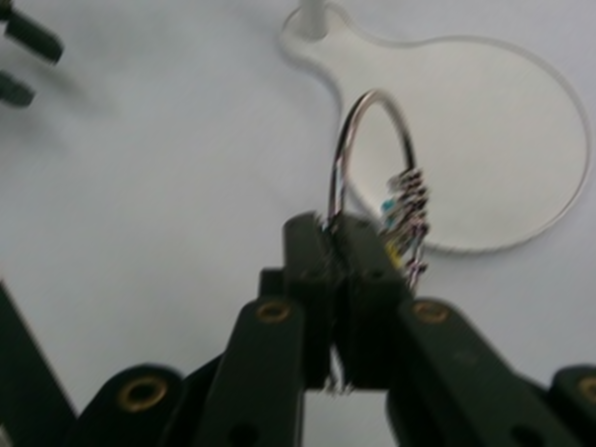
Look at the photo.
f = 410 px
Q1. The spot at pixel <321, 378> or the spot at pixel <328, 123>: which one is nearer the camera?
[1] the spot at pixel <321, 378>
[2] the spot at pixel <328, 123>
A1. [1] the spot at pixel <321, 378>

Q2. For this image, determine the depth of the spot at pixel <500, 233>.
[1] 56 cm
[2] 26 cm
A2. [2] 26 cm

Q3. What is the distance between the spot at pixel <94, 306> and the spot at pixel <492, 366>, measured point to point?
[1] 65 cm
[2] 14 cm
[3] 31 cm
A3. [3] 31 cm

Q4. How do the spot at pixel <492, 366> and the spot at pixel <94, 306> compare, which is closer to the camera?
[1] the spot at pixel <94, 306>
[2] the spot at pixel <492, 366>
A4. [2] the spot at pixel <492, 366>

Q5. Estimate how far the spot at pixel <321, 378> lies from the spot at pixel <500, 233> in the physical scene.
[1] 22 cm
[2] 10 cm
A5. [1] 22 cm

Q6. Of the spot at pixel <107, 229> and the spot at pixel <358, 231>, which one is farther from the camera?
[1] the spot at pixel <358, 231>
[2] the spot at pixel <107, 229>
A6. [2] the spot at pixel <107, 229>

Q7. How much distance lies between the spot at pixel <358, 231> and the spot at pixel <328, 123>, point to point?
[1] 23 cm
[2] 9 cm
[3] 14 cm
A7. [1] 23 cm

